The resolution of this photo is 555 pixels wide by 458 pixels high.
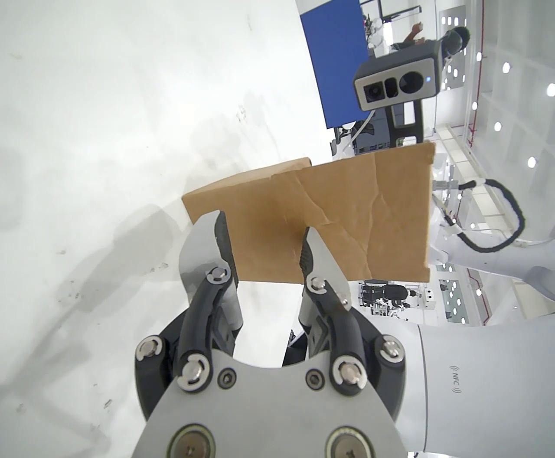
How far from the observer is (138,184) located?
0.423 ft

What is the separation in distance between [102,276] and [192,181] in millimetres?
93

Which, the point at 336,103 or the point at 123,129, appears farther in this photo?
the point at 336,103

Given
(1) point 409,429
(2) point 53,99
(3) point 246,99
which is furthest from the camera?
(1) point 409,429

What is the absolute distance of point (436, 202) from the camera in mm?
216

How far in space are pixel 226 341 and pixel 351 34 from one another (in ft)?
4.935

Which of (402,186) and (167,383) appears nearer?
(167,383)

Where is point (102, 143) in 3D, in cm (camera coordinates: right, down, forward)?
(-9.4, -5.1, 11.2)

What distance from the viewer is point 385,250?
0.401 feet

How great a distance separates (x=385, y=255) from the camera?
0.404 feet

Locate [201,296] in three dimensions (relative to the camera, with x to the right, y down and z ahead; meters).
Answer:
(-0.027, 0.024, 0.080)

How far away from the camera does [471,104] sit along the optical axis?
5265mm

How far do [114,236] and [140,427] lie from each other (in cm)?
12.0

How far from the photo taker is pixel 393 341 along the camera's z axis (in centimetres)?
7.2

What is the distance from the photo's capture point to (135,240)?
127 mm

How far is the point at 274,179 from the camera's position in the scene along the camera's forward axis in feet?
0.411

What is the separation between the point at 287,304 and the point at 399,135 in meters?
0.261

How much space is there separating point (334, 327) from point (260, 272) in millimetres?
96

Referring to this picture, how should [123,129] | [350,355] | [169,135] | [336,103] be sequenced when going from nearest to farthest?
[350,355] → [123,129] → [169,135] → [336,103]

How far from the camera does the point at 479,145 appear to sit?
535.5 cm

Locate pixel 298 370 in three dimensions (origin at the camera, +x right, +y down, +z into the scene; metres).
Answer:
(0.009, 0.040, 0.061)

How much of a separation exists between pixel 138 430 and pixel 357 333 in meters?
0.150

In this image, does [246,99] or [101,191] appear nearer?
[101,191]
